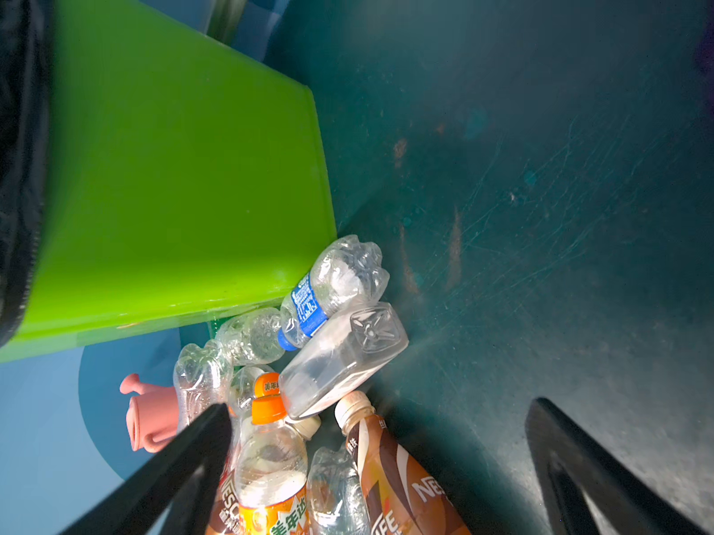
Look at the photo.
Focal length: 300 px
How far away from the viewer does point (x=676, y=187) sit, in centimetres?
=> 13.1 cm
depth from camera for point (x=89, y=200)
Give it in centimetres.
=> 18.6 cm
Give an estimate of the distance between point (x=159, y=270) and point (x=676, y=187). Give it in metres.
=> 0.293 m
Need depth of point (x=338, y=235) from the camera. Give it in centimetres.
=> 31.8 cm
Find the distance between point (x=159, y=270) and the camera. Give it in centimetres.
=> 20.8 cm
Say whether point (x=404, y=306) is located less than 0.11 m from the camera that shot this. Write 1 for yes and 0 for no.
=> 0
